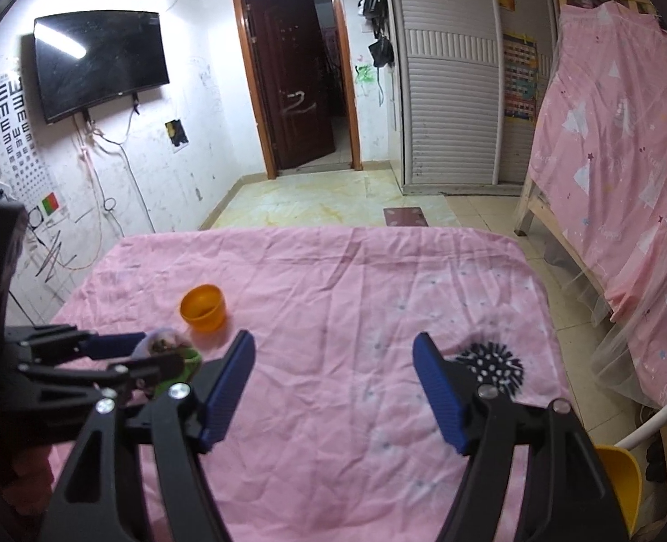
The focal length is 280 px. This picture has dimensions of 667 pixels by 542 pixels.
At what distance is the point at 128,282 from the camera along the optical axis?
10.78 inches

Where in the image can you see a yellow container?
[620, 485]

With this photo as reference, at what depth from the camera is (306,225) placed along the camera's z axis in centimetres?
178.6

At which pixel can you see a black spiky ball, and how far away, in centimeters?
[492, 364], 15.7 centimeters

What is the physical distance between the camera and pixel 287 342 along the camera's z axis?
195mm

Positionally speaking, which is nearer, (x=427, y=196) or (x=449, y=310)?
(x=449, y=310)

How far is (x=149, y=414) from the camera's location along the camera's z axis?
62 mm

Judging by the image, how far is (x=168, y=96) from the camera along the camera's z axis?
4.243 feet

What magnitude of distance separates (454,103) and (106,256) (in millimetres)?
1964

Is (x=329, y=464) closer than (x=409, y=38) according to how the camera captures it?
Yes

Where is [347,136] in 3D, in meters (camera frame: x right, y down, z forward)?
(0.155, -1.500, 2.817)

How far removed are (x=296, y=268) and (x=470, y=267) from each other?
6.26 inches

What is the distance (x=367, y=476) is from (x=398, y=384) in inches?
2.43

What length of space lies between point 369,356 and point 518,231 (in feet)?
5.68

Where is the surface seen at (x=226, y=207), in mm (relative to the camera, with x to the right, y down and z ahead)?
(-911, -542, 2195)

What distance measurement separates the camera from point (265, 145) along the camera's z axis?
231.6cm

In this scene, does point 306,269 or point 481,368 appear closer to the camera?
point 481,368

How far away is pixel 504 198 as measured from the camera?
1.82 metres

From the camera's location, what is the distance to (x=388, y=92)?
172.8 cm
